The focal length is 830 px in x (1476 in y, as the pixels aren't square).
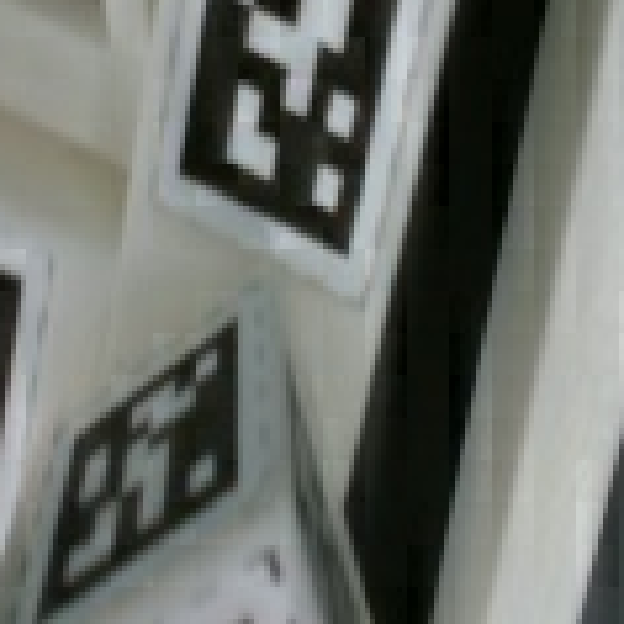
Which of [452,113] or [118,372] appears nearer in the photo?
[118,372]

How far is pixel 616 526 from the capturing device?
0.224 m

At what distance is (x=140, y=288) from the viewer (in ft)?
0.287

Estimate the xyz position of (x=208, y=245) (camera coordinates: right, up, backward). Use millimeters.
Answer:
(-11, 4, -87)

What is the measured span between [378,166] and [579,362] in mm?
103

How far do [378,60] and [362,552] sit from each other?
0.479 feet

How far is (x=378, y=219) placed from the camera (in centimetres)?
8.8

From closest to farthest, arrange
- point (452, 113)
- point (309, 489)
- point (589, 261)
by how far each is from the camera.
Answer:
1. point (309, 489)
2. point (589, 261)
3. point (452, 113)

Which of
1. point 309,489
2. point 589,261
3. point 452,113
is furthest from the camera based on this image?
point 452,113

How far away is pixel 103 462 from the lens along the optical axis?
0.257 ft

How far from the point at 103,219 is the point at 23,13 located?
0.61 inches

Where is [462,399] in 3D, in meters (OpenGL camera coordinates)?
(0.037, -0.012, -0.212)

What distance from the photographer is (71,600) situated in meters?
0.066

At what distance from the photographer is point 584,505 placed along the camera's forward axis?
0.606 feet

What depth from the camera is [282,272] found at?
0.088 m

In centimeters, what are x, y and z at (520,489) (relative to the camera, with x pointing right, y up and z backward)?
(4.4, -2.1, -18.3)

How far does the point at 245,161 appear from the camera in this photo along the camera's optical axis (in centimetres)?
8.5

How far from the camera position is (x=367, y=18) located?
82 millimetres

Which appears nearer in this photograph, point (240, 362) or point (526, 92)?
point (240, 362)

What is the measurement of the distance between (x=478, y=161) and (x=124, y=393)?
12.9 centimetres

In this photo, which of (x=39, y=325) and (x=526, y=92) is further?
(x=526, y=92)

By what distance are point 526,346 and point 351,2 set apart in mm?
112
